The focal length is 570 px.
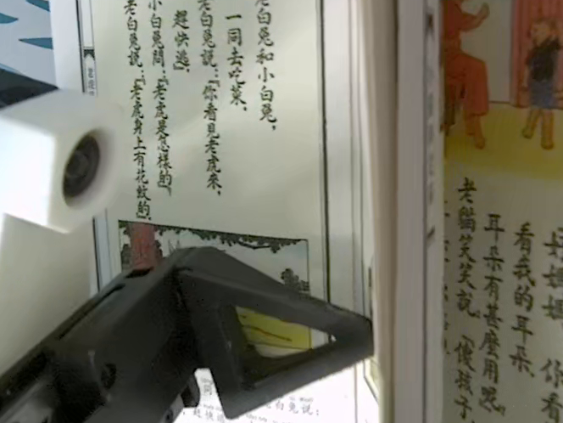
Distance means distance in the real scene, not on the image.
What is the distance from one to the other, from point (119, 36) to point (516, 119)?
16.7 cm

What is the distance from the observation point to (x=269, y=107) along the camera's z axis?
0.221 metres

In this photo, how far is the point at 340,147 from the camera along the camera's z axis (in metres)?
0.212

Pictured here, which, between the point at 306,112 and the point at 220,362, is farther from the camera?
the point at 220,362

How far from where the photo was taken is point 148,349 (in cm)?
21.7

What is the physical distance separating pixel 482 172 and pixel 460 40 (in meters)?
0.039

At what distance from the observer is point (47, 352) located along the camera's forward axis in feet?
0.664

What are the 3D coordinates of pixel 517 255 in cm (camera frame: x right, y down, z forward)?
(7.0, 1.2, 15.9)

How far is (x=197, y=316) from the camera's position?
0.779 ft

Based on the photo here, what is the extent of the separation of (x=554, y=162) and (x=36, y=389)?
0.542 feet

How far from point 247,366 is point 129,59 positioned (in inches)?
4.97

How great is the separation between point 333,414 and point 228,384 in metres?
0.048

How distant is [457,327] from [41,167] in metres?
0.132

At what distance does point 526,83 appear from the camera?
147mm

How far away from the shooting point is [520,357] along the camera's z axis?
16.3 centimetres

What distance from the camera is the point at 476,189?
6.73 inches

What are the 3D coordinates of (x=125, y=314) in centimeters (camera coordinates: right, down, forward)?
(-5.0, 3.2, 20.8)

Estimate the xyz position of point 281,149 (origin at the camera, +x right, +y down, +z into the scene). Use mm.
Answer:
(1, -23, 223)

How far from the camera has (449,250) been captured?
0.611 feet

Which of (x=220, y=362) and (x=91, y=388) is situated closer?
(x=91, y=388)
